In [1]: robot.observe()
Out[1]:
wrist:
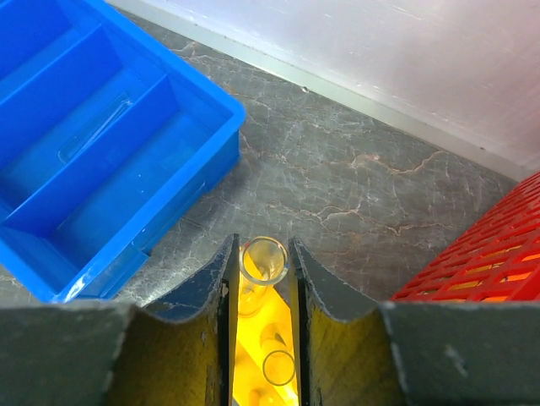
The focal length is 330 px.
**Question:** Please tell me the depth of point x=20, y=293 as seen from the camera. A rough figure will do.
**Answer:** ~11 in

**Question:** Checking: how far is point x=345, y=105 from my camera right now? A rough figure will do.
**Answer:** ~15 in

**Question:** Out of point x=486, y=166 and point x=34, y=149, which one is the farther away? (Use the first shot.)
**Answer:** point x=486, y=166

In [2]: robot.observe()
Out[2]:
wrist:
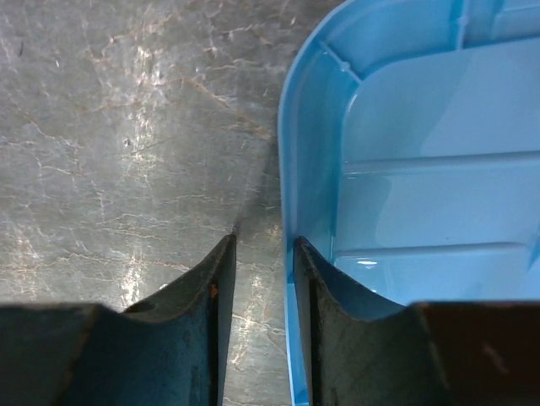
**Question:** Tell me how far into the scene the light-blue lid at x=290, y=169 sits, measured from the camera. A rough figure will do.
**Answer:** ~5 in

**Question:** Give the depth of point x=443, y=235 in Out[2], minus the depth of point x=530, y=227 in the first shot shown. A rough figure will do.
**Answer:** -2 in

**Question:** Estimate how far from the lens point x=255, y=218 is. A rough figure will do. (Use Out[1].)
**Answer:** ~13 in

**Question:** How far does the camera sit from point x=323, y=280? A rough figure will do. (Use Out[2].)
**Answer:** ~4 in

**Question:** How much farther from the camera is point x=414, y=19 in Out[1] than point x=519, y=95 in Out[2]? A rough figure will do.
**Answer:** 7 in

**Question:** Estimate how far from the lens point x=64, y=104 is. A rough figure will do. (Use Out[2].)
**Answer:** ~5 in

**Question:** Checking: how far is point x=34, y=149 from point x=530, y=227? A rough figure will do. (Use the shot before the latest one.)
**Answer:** ~16 in

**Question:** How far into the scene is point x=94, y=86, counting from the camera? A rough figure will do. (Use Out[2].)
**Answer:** ~5 in

